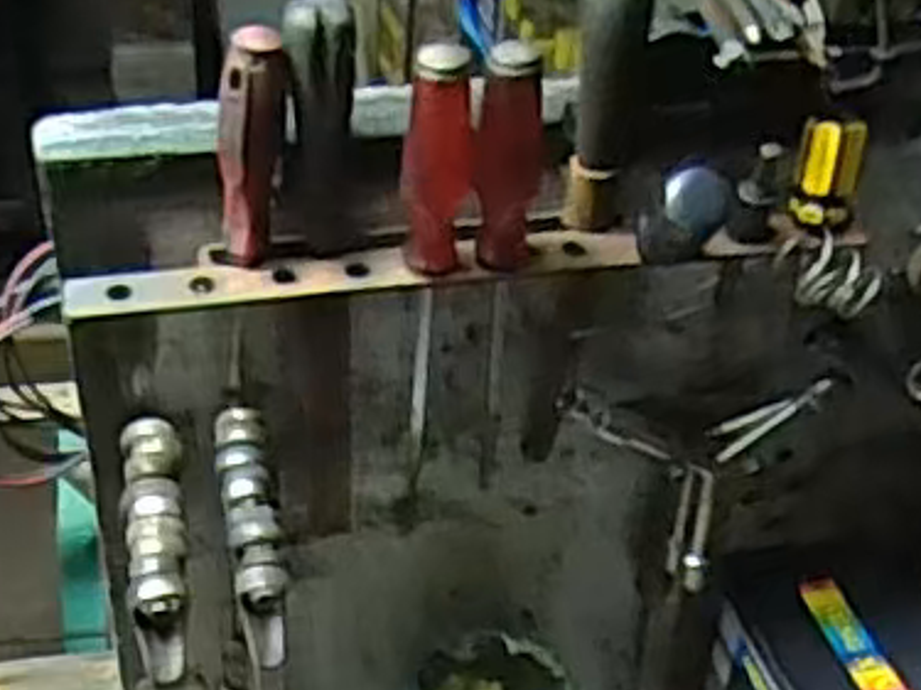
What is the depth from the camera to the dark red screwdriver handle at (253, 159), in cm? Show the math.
Edges: (260, 23), (237, 266)
Physical size parallel to the image plane ≈ 9.4 cm
Size in the image = √((260 − 237)² + (266 − 23)²) = 244 px
Focal length ≈ 1370 px
Depth = focal length × physical size / size in the image = 1370 × 9.4 / 244 = 52.8 cm
